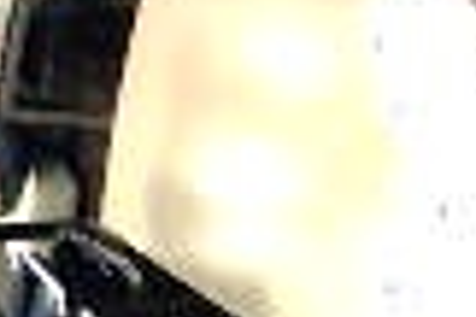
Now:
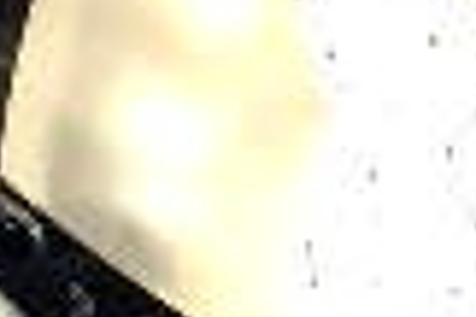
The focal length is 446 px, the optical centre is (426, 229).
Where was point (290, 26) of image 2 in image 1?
[362, 81]
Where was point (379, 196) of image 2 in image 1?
[449, 232]
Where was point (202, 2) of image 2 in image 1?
[282, 64]
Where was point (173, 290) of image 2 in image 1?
out of view
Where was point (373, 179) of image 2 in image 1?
[443, 215]
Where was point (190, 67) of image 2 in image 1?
[276, 122]
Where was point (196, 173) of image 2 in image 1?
[288, 215]
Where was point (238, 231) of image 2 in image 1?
[327, 266]
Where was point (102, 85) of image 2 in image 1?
[197, 140]
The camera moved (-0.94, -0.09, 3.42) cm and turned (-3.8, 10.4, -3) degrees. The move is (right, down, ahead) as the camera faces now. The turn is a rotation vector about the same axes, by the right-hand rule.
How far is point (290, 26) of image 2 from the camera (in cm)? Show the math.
In image 1: (362, 81)
Lens distortion: too large to triangulate
Depth by eye ≈ 32.4 cm
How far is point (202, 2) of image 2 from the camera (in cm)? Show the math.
In image 1: (282, 64)
Lens distortion: too large to triangulate
Depth by eye ≈ 34.3 cm
